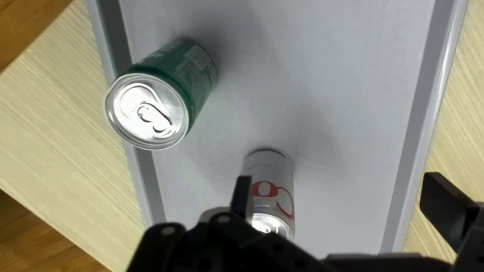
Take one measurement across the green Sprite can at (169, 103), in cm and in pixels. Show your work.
Actual span ≈ 5.3 cm
Endpoints: (139, 61), (189, 131)
Apparent span = √((189 - 139)² + (131 - 61)²) = 86 px
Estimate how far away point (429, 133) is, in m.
0.302
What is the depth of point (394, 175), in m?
0.341
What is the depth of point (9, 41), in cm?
104.3
